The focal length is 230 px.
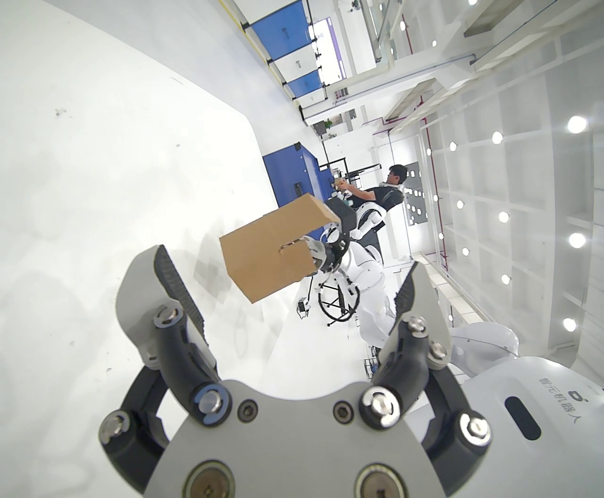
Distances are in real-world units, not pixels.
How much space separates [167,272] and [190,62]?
2.428 meters

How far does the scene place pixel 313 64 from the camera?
463.0 centimetres

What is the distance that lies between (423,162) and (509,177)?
8.018 ft

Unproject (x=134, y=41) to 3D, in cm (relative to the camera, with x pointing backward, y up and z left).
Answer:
(-119.9, 125.0, 93.6)

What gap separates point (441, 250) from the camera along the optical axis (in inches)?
279.06

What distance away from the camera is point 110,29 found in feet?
3.430

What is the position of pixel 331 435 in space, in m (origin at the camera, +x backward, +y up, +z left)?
(-0.052, -0.043, -0.009)

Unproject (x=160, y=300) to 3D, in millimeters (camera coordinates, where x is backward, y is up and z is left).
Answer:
(-84, -17, 51)

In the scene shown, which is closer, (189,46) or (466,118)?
(189,46)

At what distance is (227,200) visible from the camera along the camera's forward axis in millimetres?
482

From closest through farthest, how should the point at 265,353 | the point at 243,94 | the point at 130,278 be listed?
the point at 130,278
the point at 265,353
the point at 243,94

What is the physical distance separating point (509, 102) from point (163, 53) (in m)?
6.158

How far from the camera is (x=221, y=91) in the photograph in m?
2.186

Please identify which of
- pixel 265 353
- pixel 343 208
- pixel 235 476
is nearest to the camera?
pixel 235 476

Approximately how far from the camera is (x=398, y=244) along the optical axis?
6.760 meters

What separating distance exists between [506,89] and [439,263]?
15.490ft

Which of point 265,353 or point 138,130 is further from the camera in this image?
point 265,353

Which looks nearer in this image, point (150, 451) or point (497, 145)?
point (150, 451)

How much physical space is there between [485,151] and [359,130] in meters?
3.334

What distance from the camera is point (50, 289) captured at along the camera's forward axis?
0.169 meters

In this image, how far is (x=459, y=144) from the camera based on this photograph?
569.7 cm

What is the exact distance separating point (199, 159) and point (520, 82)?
253.97 inches

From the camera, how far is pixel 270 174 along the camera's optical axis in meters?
0.834
